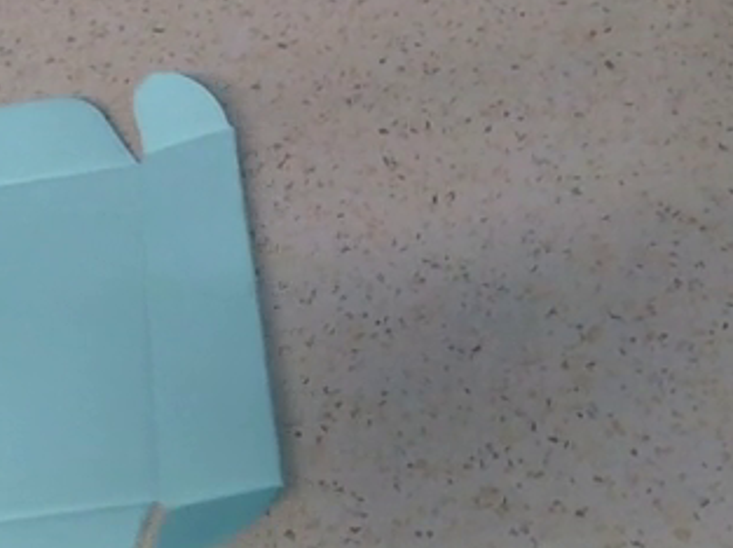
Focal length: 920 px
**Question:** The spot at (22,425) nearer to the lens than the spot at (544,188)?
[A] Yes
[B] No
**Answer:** [A]

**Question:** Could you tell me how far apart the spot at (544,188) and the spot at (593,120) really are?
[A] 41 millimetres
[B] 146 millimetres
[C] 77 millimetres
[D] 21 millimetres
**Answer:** [A]

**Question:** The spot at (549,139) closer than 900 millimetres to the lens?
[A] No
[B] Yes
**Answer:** [B]

